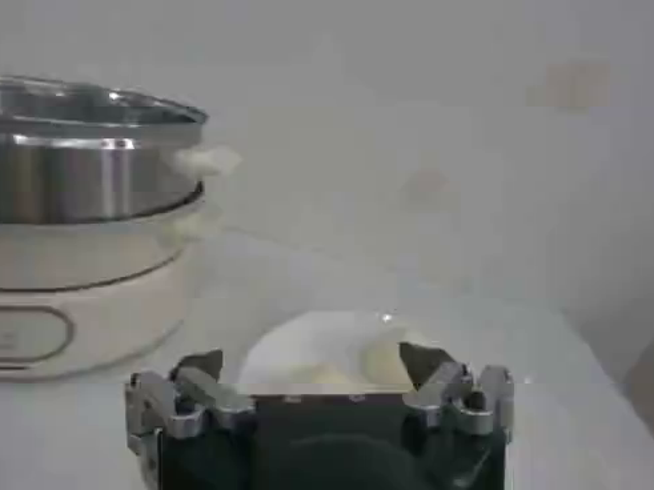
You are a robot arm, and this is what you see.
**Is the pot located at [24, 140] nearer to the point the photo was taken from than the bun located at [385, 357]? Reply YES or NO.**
YES

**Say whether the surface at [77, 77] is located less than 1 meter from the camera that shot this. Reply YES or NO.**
YES

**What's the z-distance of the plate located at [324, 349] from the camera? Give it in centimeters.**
49.1 centimeters

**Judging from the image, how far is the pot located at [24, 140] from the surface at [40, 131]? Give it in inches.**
0.5 inches

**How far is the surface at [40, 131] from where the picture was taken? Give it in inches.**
11.1 inches

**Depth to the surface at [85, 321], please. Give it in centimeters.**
35.0 centimeters

